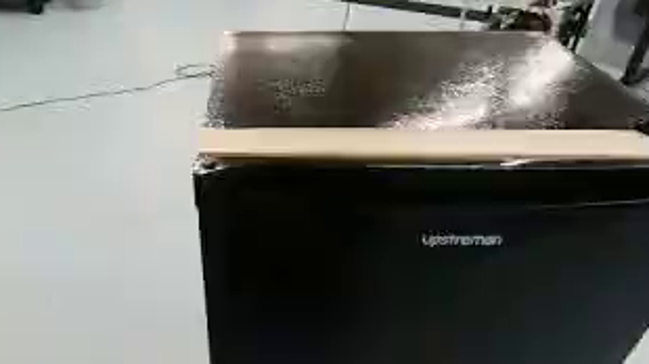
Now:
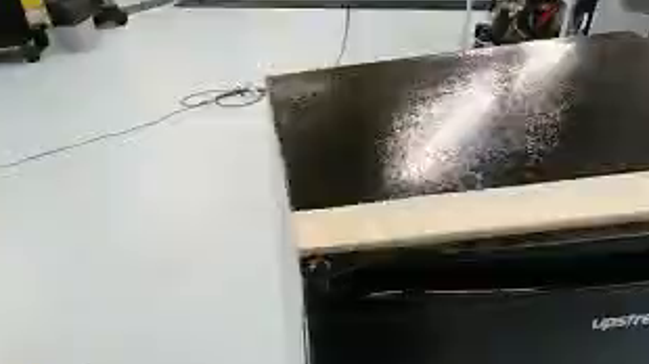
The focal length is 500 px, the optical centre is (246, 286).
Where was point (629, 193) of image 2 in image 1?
[469, 141]
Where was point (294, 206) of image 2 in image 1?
[210, 124]
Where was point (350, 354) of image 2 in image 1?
[234, 246]
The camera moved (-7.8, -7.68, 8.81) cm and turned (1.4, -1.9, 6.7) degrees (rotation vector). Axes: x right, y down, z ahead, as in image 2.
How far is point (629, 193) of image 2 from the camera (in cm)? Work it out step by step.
In image 1: (469, 141)
Lens distortion: small
Without the rotation = (469, 141) rotated by (-1.4, 1.9, -6.7) degrees = (469, 126)
Disparity in x = 469 - 629 = -160 px
Pixels from centre = 469 - 246 = 223 px
Depth = (focal length * move right - pixels from centre * move ahead) / disparity = (500 * (-7.8) - 223 * 8.81) / (-160) = (-3900 - 1964.63) / (-160) = -5864.63 / (-160) = 36.7 cm
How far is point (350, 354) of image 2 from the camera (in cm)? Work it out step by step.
In image 1: (234, 246)
Lens distortion: small
Without the rotation = (234, 246) rotated by (-1.4, 1.9, -6.7) degrees = (247, 259)
Disparity in x = 247 - 350 = -103 px
Pixels from centre = 247 - 246 = 1 px
Depth = (focal length * move right - pixels from centre * move ahead) / disparity = (500 * (-7.8) - 1 * 8.81) / (-103) = (-3900 - 8.81) / (-103) = -3908.81 / (-103) = 37.9 cm
